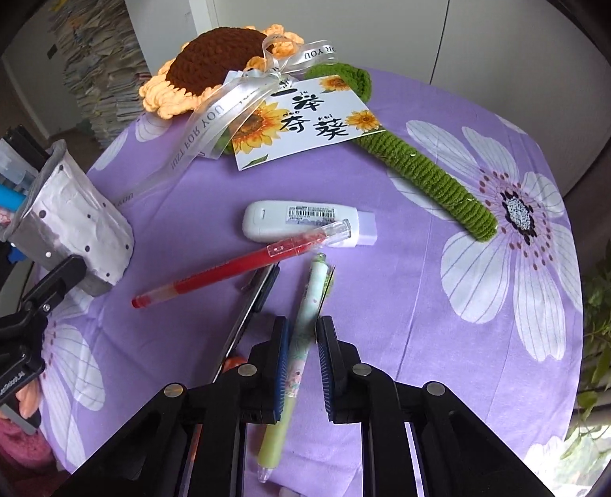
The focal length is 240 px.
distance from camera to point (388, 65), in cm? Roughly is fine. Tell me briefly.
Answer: Maybe 41cm.
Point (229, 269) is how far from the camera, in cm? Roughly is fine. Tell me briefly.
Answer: Approximately 13cm.
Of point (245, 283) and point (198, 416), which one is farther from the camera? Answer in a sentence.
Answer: That's point (245, 283).
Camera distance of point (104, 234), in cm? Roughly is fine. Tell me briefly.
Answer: About 12cm.
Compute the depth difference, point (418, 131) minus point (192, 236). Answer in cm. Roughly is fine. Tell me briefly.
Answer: Roughly 5cm farther from the camera.
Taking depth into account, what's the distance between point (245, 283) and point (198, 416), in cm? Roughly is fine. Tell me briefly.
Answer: Around 9cm.
